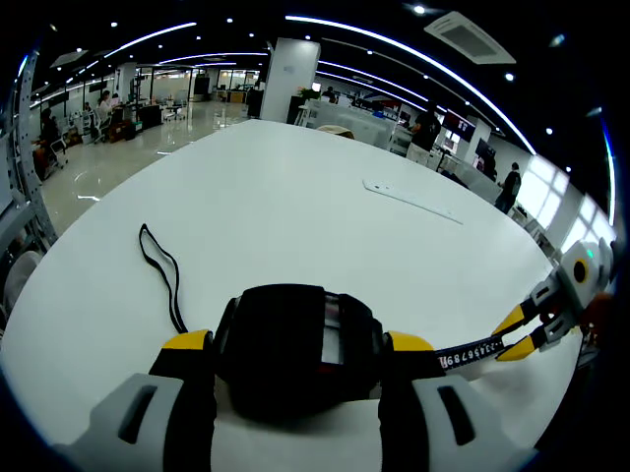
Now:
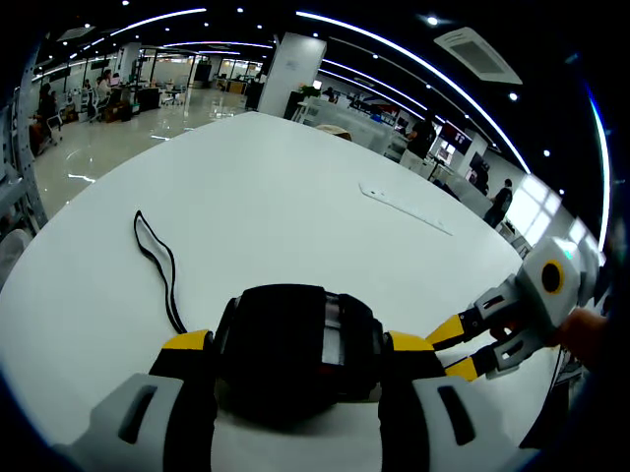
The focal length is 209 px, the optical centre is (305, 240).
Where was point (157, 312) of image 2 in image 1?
[161, 315]
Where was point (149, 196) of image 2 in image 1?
[152, 209]
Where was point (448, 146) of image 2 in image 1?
[452, 135]
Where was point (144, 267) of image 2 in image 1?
[149, 275]
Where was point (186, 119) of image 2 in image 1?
[190, 133]
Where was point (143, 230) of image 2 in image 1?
[148, 241]
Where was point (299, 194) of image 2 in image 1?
[301, 195]
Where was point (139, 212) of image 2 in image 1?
[144, 225]
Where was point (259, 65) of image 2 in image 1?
[256, 73]
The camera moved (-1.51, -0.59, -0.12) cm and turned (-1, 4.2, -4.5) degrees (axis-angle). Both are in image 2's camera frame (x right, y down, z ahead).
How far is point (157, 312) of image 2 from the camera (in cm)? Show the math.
Match in image 1: (161, 315)
Lens distortion: too large to triangulate
Estimated depth ≈ 12.4 cm
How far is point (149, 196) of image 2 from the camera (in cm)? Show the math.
Match in image 1: (152, 209)
Lens distortion: too large to triangulate
Estimated depth ≈ 20.9 cm
